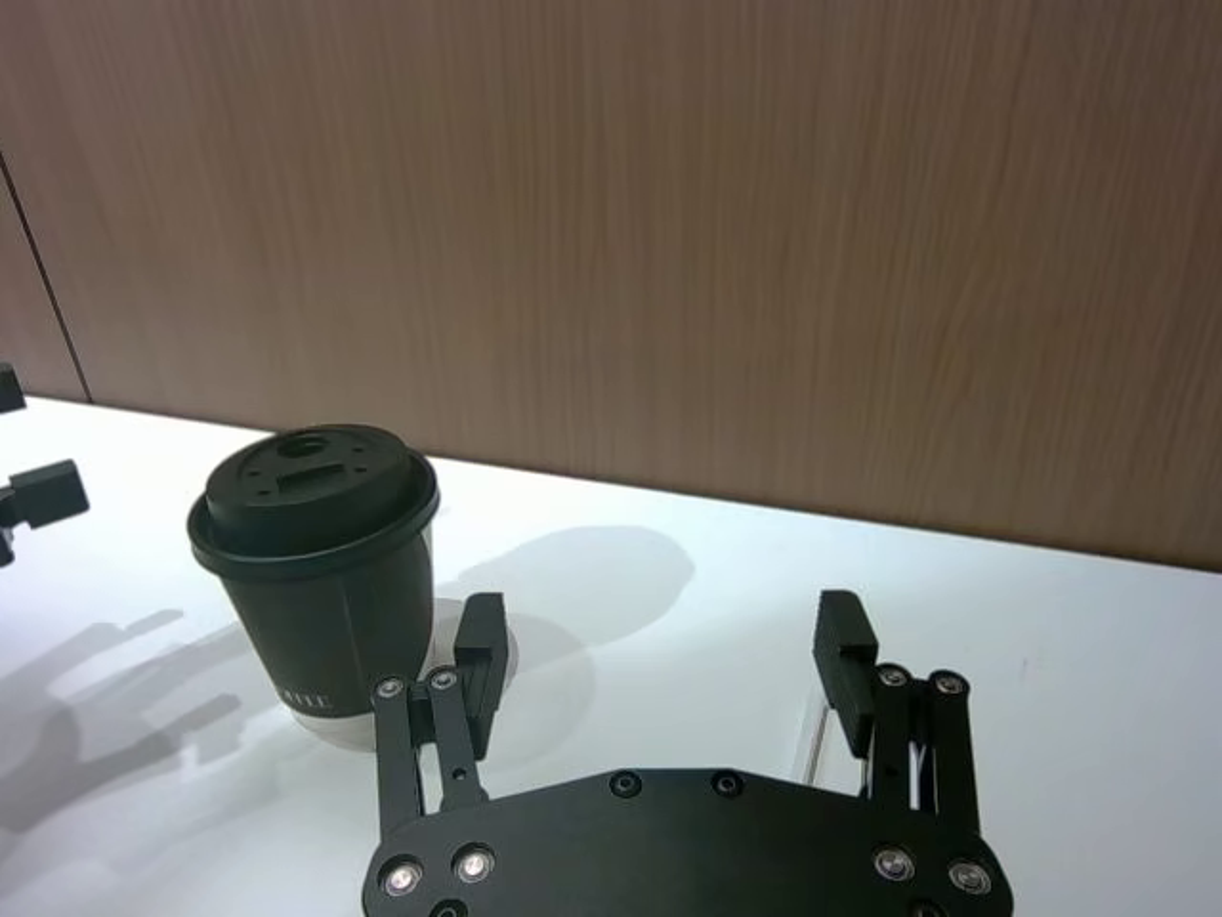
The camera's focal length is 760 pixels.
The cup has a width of eight centimetres.
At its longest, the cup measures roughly twelve centimetres.
